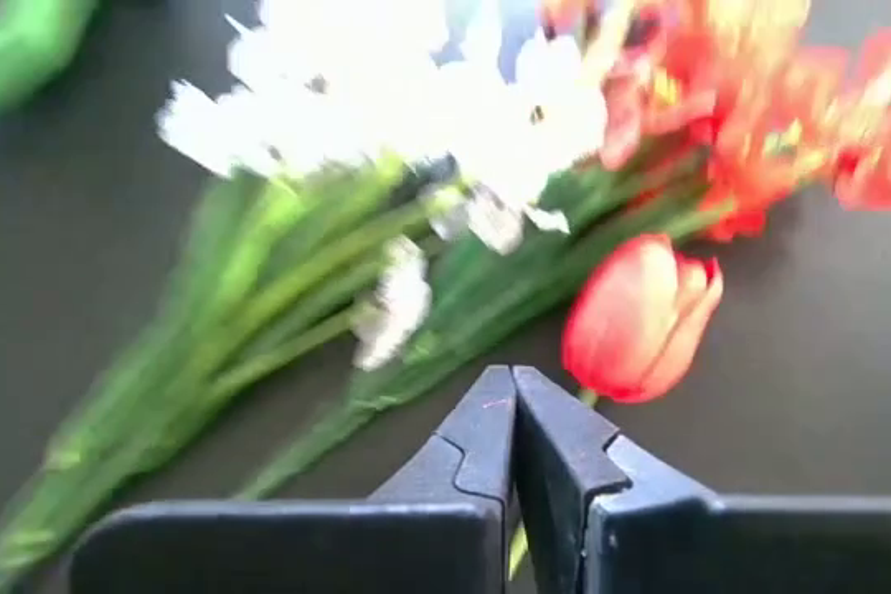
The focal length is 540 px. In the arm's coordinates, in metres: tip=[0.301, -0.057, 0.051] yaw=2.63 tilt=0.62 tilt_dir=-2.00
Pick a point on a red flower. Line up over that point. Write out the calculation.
Red flower: at (647, 302)
Where the gripper would land: (512, 405)
Error right in the picture: about 0.033 m
Error up in the picture: about 0.023 m
Picture right, in the arm's axes = (cos(yaw), sin(yaw)) = (cos(2.63), sin(2.63)) = (-0.872, 0.490)
Picture up, in the arm's axes = (-sin(yaw), cos(yaw)) = (-0.490, -0.872)
Move = error right * picture right + error up * picture up = 0.033 * (-0.872, 0.490) + 0.023 * (-0.490, -0.872) = (-0.040, -0.004) m
Target = tip + move = (0.301, -0.057) + (-0.040, -0.004) = (0.261, -0.061) m
Distance to move = sqrt((-0.040)^2 + (-0.004)^2) = 0.040 m
Already lined up (within 0.02 m)? 0.040 >= 0.02, so no
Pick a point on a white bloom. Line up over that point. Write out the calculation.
White bloom: at (398, 311)
Where the gripper would land: (512, 405)
Error right in the picture: about -0.032 m
Error up in the picture: about 0.024 m
Picture right, in the arm's axes = (cos(yaw), sin(yaw)) = (cos(2.63), sin(2.63)) = (-0.872, 0.490)
Picture up, in the arm's axes = (-sin(yaw), cos(yaw)) = (-0.490, -0.872)
Move = error right * picture right + error up * picture up = -0.032 * (-0.872, 0.490) + 0.024 * (-0.490, -0.872) = (0.016, -0.037) m
Target = tip + move = (0.301, -0.057) + (0.016, -0.037) = (0.317, -0.094) m
Distance to move = sqrt(0.016^2 + (-0.037)^2) = 0.040 m
Already lined up (within 0.02 m)? 0.040 >= 0.02, so no
